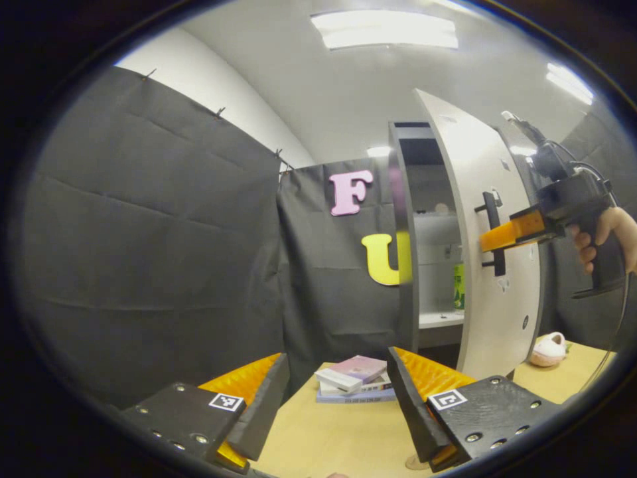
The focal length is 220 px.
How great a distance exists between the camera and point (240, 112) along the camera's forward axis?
64.54 inches

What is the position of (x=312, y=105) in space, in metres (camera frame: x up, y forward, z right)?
(1.971, 2.240, -0.118)

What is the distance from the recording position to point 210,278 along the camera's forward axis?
0.821m

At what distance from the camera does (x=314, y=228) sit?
133.5 cm

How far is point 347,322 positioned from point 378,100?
9.086ft

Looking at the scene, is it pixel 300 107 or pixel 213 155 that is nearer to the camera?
pixel 213 155

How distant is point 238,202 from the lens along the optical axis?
1.087 meters

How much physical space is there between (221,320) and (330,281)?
631 millimetres

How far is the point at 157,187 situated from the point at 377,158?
141.6 centimetres

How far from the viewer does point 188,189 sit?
767 millimetres

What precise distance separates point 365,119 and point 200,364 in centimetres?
331.1

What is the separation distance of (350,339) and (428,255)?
685 millimetres

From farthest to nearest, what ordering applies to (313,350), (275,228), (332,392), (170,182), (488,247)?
(275,228), (313,350), (170,182), (332,392), (488,247)

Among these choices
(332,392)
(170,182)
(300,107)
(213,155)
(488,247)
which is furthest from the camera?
(300,107)

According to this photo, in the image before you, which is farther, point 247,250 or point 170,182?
point 247,250

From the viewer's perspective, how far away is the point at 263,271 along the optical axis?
113.8 cm

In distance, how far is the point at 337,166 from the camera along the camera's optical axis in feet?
4.940

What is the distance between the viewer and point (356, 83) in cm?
180.2

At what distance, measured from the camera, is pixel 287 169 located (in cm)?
172.5

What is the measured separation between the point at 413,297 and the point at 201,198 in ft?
3.051

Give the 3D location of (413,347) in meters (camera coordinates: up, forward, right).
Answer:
(-0.311, 0.428, 0.234)

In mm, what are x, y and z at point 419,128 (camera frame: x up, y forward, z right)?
(422, 557, 327)

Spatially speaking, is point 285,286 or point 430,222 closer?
point 430,222
